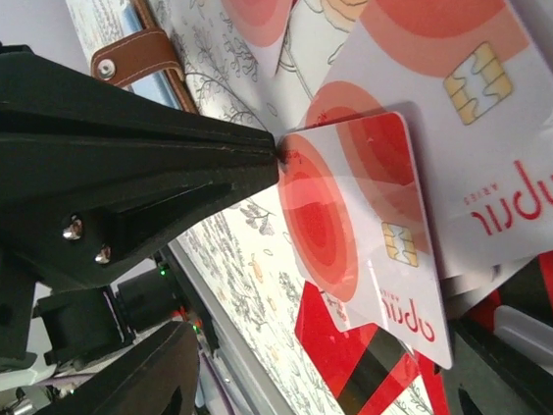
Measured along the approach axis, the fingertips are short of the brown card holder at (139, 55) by 13.1cm.
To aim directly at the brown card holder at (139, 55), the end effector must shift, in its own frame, up.
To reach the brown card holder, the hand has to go left.
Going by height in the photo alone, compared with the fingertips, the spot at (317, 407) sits lower.
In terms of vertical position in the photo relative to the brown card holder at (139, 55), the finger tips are further down.
